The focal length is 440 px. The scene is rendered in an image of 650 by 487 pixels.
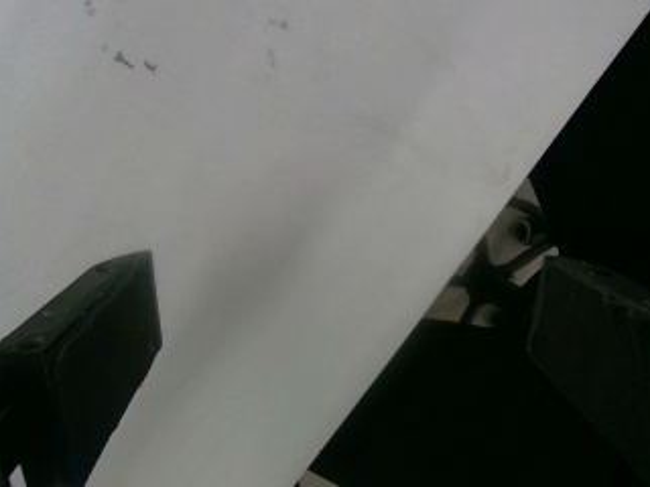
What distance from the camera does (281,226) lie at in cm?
20.4

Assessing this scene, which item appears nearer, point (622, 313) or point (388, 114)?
point (622, 313)

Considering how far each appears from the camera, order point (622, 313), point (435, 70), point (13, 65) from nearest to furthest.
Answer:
1. point (622, 313)
2. point (13, 65)
3. point (435, 70)

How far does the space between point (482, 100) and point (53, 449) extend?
21.4 cm

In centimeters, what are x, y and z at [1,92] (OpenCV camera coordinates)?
(-12.9, -6.0, 16.7)

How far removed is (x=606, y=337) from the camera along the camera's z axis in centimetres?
7.7

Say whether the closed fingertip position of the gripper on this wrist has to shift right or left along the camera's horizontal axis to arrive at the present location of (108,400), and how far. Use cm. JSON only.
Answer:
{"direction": "left", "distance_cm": 4.0}

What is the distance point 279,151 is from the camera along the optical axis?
19.6cm

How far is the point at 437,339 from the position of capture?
304 mm

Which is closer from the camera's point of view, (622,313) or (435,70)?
(622,313)

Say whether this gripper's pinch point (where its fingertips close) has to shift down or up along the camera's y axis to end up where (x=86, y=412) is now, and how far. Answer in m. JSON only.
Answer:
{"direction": "down", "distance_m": 0.019}

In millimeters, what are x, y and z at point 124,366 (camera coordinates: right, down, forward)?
(-38, 23, 81)

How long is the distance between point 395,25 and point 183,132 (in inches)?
4.11

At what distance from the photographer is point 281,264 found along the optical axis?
20.8cm

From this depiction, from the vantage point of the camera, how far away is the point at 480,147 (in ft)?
0.715

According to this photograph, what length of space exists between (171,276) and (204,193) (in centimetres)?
4.1

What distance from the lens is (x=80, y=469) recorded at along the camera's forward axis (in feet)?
0.212

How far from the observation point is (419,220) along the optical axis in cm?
21.9

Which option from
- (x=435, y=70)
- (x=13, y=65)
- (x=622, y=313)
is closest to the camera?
(x=622, y=313)

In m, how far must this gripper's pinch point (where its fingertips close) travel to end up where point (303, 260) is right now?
0.097

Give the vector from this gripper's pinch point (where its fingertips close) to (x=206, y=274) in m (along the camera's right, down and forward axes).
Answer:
(-0.058, 0.007, 0.087)

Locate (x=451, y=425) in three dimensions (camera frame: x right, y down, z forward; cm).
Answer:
(8.7, 12.5, 30.6)

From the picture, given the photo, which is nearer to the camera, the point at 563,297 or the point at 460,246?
the point at 563,297

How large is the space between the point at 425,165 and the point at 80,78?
0.510 feet

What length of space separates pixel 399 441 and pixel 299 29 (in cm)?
26.3

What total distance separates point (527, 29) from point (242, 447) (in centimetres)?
24.8

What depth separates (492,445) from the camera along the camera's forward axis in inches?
12.04
